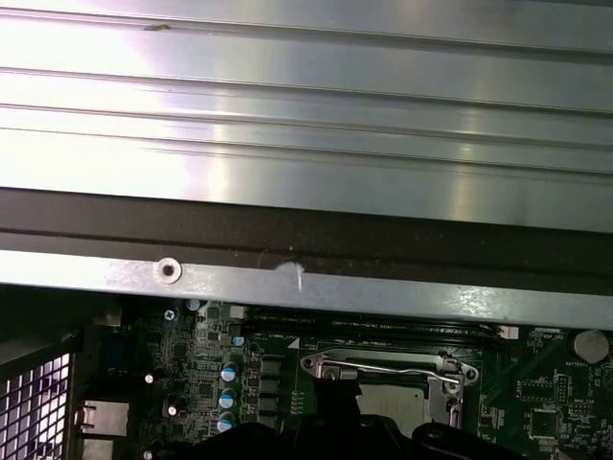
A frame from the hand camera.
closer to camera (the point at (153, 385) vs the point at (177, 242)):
The point at (177, 242).
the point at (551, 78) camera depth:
24.5 cm.
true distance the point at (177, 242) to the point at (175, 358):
17.1 cm.
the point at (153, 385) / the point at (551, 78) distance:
31.4 cm.
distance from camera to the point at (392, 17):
24.3 cm.
